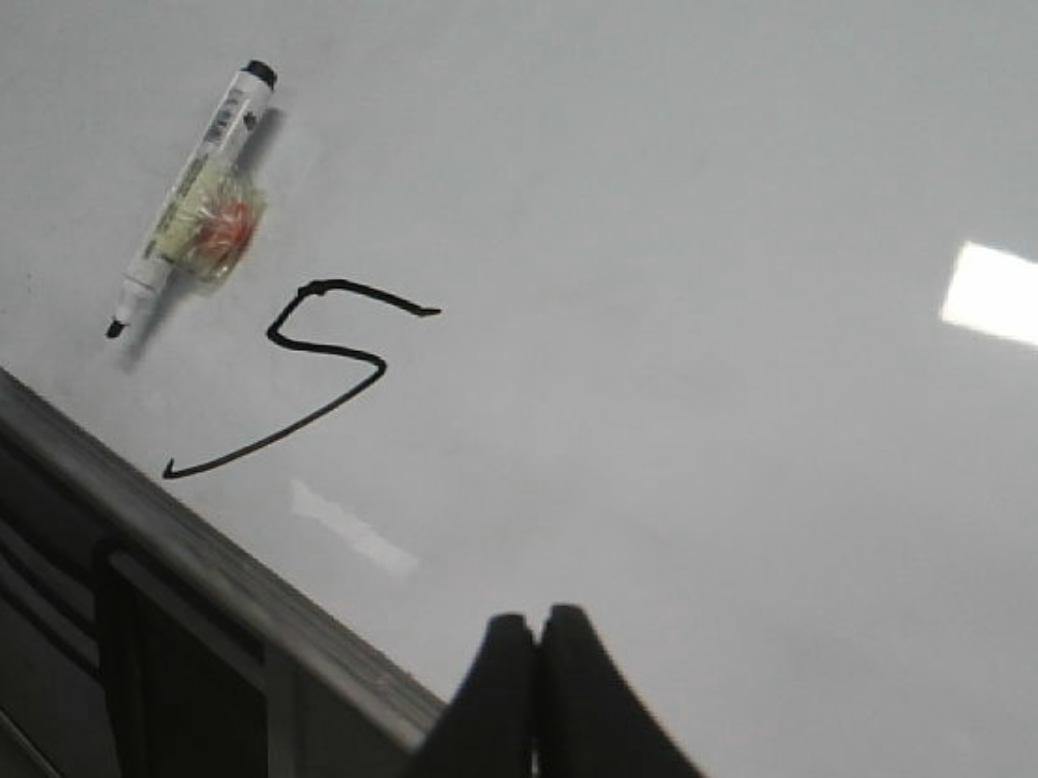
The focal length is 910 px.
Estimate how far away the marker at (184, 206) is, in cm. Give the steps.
True size ≈ 13.2 cm
Edge pixels: (110, 335), (266, 66)
Size in the image = sqrt((266 - 110)^2 + (335 - 66)^2) = 311 px
Distance from the camera = focal length * true size / size in the image = 910 * 13.2 / 311 = 38.6 cm
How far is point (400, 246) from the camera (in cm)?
36.0
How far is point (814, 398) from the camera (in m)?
0.28
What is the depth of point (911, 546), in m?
0.26
